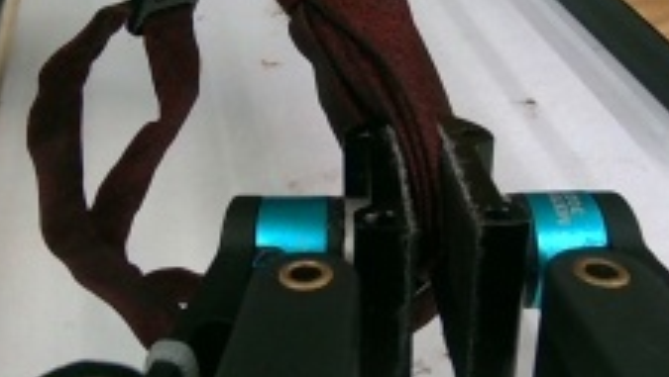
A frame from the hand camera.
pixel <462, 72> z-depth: 0.325 metres
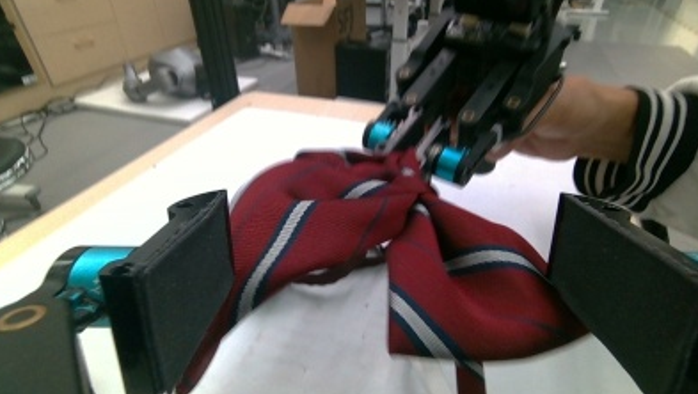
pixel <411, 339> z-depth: 0.093 metres
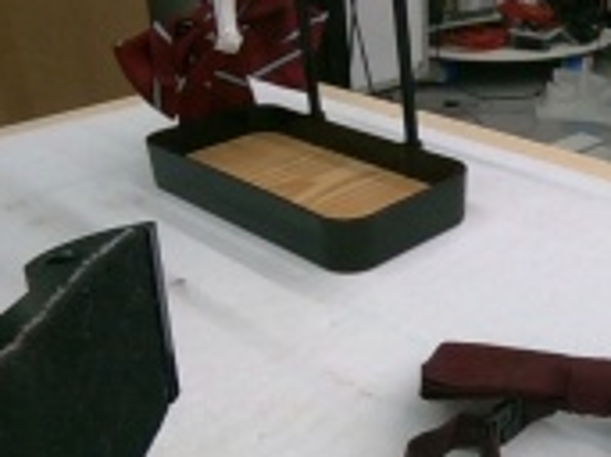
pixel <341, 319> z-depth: 0.353 metres
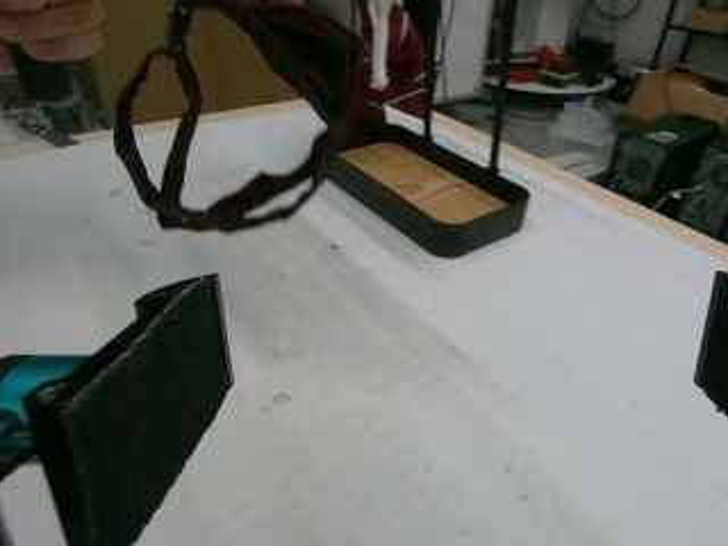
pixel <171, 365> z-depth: 0.072 metres
